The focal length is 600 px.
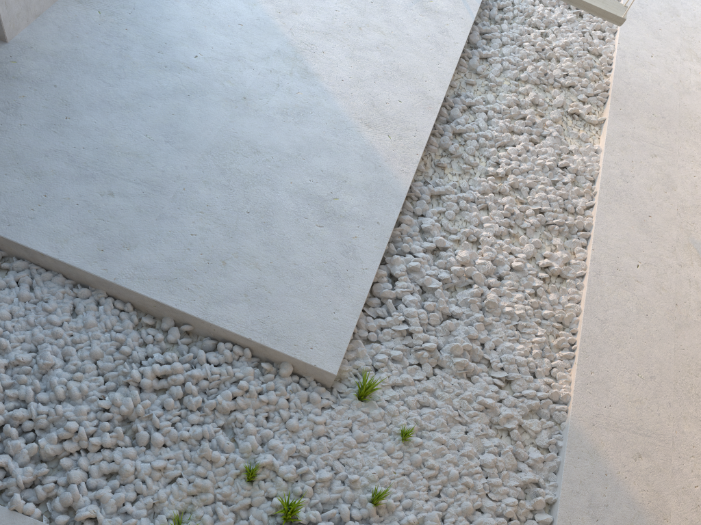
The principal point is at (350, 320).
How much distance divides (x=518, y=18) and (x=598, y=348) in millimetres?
2153

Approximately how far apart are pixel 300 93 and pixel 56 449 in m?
1.71

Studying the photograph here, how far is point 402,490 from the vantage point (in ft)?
6.22

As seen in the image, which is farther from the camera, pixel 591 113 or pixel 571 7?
pixel 571 7

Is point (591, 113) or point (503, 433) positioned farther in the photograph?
point (591, 113)

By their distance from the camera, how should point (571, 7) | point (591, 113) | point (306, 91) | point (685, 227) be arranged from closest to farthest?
1. point (306, 91)
2. point (685, 227)
3. point (591, 113)
4. point (571, 7)

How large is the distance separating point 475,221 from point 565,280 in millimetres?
452

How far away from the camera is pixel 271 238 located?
7.06 feet

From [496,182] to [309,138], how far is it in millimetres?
890

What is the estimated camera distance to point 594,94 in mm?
3268

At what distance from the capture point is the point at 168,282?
1.97 m

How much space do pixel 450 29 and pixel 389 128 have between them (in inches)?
34.8

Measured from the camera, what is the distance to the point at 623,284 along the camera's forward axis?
2.54 meters

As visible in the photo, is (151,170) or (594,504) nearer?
(594,504)

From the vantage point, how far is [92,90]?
2.30 metres

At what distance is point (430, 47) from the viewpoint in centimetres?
296

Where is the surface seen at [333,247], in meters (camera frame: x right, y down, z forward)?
(-0.06, -0.26, 2.20)

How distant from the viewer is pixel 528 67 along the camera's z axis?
3.22 metres

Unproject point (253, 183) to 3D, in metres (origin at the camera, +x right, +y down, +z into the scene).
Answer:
(-0.36, -0.51, 2.26)

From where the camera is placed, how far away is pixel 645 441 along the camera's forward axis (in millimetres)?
2170

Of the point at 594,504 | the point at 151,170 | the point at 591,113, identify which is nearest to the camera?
the point at 594,504

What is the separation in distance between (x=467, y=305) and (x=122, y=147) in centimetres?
141

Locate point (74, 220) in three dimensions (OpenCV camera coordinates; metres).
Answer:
(-0.91, -0.33, 2.00)
